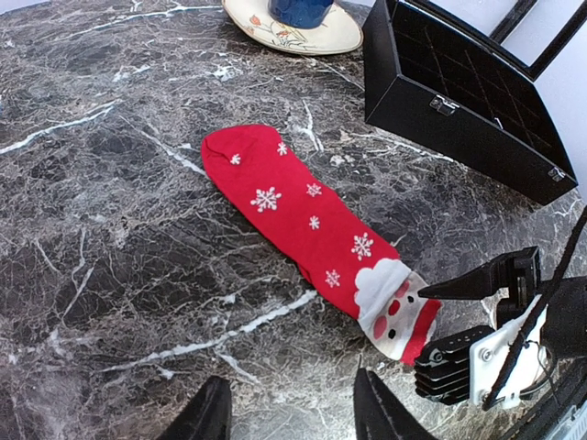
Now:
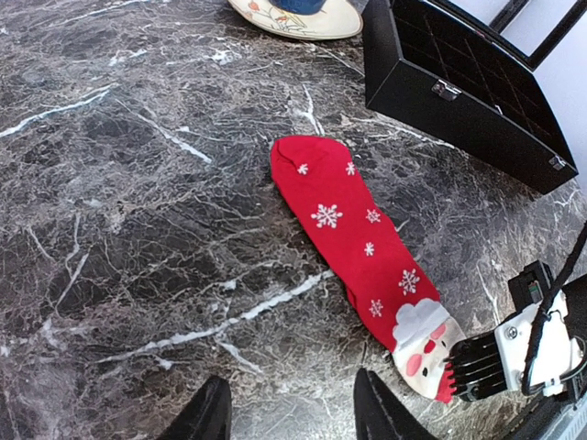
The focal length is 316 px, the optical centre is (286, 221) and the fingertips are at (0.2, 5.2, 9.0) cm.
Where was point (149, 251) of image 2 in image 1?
[151, 266]
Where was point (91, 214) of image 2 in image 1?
[96, 229]
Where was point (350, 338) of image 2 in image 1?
[346, 351]
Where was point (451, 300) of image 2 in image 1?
[447, 313]
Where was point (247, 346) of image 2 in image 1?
[245, 358]
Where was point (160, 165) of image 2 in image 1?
[162, 182]
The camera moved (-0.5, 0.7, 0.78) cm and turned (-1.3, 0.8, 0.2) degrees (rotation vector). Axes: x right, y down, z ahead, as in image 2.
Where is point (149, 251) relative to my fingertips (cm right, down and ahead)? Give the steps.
Match in image 1: (151, 266)
Lens distortion: small
Without the rotation = (151, 266) rotated by (1.3, -0.8, -0.2) degrees = (146, 259)
Parallax in y = 259 - 251 = 8 px, too small to triangulate
Estimated depth ≈ 20.9 cm
Right of the camera ≈ -9.7 cm
Down from the camera ≈ 2.2 cm
Offset = (right, down, depth) - fingertips = (-9.7, 2.2, 20.9) - (0.2, 5.2, 9.0) = (-9.9, -3.0, 11.9) cm
Between the fingers? no
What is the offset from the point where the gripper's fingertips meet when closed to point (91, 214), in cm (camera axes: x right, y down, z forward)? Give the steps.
Match in image 1: (96, 229)
Lens distortion: too large to triangulate
Estimated depth ≈ 20.6 cm
Right of the camera ≈ -14.6 cm
Down from the camera ≈ -0.5 cm
Offset = (right, down, depth) - fingertips = (-14.6, -0.5, 20.6) - (0.2, 5.2, 9.0) = (-14.8, -5.7, 11.6) cm
Between the fingers? no
